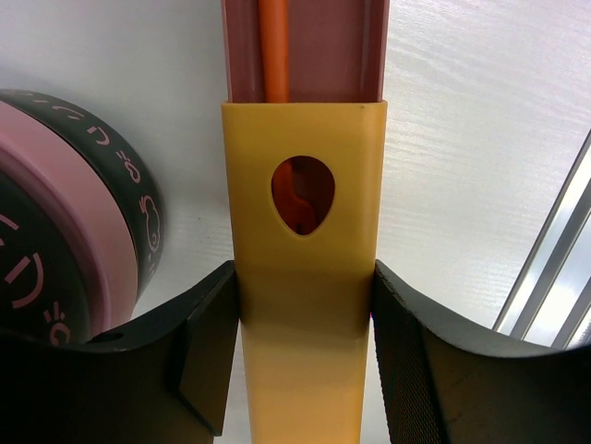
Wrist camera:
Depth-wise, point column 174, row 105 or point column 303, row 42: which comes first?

point column 303, row 42

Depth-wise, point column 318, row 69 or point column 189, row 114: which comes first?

point column 318, row 69

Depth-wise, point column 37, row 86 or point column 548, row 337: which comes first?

point column 37, row 86

